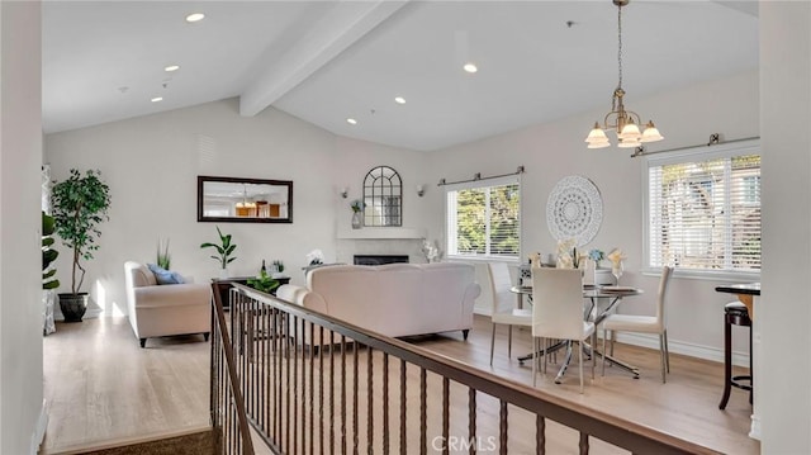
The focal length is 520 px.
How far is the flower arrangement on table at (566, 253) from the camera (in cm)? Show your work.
Endpoints: (568, 238), (568, 269)
True span ~ 28.6 cm
Span in pixels = 269 - 238 = 31 px
Depth = focal length * true span / span in pixels = 520 * 28.6 / 31 = 479.7 cm
